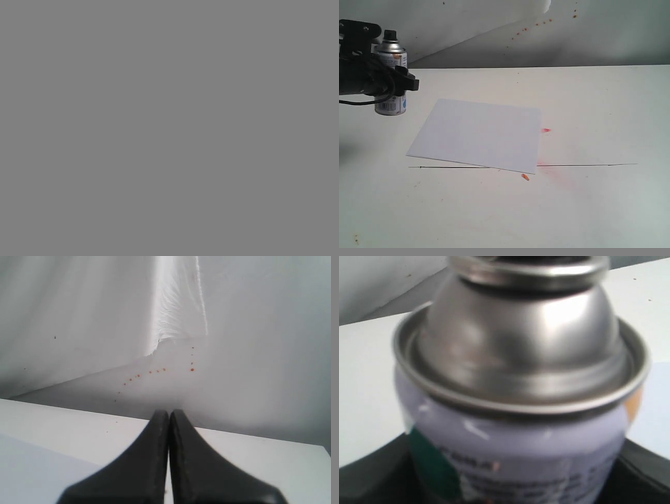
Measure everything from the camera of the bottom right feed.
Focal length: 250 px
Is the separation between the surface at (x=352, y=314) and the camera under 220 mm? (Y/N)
N
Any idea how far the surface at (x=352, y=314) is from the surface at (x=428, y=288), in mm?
I get 160 mm.
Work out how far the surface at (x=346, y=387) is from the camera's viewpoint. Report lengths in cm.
Roughly 34.5 cm.
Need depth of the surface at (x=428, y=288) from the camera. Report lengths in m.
Looks like 0.508 m.
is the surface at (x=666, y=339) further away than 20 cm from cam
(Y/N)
Y
